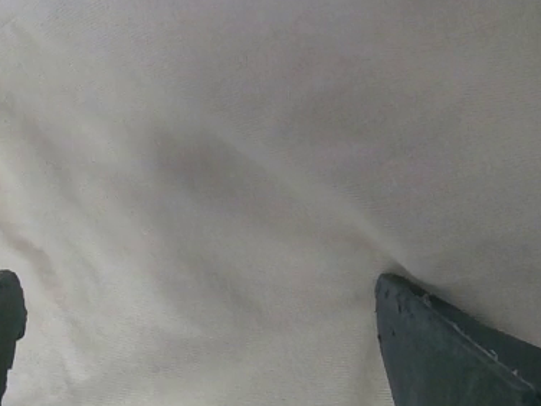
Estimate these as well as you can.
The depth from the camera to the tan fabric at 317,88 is 14.6 cm.
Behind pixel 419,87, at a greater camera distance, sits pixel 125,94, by 2.5 cm.
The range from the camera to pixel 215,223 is 16.5 cm.
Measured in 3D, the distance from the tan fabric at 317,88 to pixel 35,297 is 11.5 cm.
